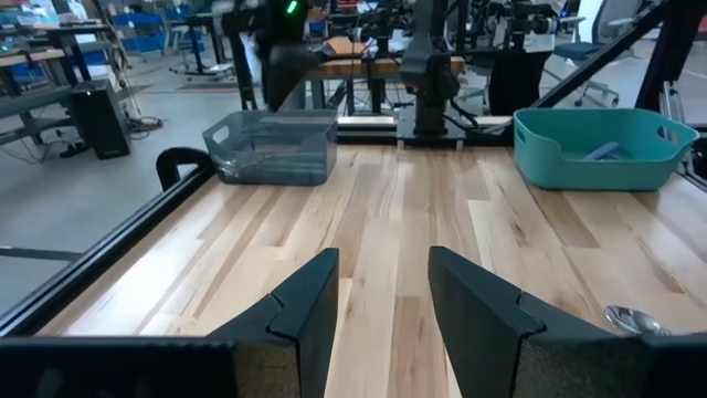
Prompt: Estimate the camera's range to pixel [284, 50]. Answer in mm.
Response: 399

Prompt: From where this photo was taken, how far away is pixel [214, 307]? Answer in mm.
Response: 338

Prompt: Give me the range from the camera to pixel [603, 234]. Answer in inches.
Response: 16.1

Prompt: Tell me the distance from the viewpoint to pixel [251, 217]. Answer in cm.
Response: 48.1

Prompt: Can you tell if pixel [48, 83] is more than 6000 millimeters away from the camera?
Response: no

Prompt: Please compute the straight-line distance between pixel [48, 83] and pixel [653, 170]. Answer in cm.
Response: 468.0

